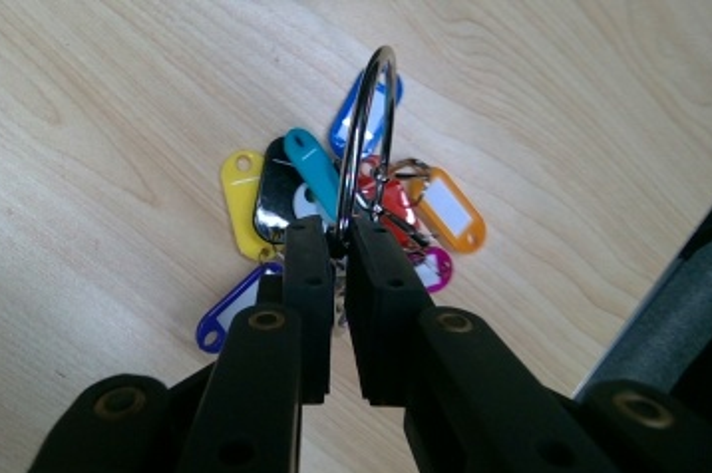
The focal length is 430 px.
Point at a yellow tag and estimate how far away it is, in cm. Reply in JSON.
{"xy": [243, 163], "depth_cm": 18.7}
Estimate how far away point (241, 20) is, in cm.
18.3
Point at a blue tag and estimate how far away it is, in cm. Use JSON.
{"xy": [211, 332], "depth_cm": 18.9}
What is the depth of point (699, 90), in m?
0.233
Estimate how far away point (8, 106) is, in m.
0.167
